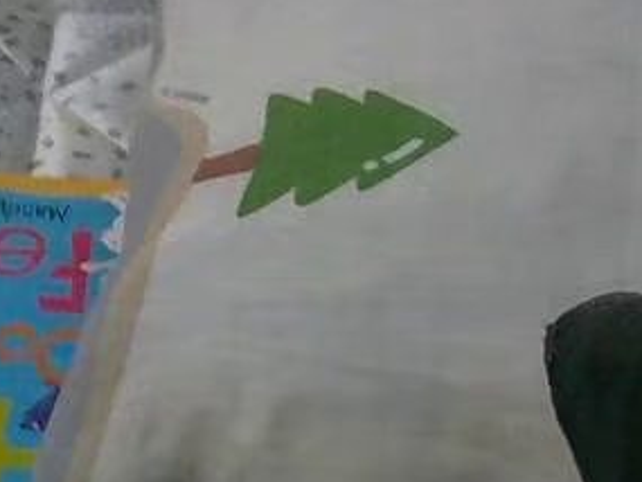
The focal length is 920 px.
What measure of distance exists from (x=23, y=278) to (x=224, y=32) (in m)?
0.139

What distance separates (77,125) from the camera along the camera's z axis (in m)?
0.422

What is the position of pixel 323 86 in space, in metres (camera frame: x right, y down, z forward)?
(0.000, -0.037, 0.227)

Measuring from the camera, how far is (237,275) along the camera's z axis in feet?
0.648

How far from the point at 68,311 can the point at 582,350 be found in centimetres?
26.6

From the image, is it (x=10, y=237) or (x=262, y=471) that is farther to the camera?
(x=10, y=237)

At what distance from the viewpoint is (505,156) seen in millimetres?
202

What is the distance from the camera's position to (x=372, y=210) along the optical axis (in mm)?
199

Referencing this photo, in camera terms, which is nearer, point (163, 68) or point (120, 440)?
point (120, 440)

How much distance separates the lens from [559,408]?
10.8 centimetres

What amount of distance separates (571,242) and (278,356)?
6.2cm

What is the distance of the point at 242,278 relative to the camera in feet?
0.647

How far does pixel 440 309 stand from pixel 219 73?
10.2cm

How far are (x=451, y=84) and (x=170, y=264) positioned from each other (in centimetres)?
7.6

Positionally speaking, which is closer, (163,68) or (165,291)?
(165,291)

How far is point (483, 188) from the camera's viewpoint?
0.652 feet

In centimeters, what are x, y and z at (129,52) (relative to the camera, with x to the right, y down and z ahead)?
(-9.9, -9.7, 46.7)

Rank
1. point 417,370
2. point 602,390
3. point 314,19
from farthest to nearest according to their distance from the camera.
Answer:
1. point 314,19
2. point 417,370
3. point 602,390

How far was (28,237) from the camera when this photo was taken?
14.20 inches

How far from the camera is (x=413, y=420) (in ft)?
0.611

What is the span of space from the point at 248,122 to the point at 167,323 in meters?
0.058

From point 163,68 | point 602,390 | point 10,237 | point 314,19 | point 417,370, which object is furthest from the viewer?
point 10,237

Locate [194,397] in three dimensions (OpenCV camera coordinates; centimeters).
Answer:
(-2.7, 3.3, 19.4)
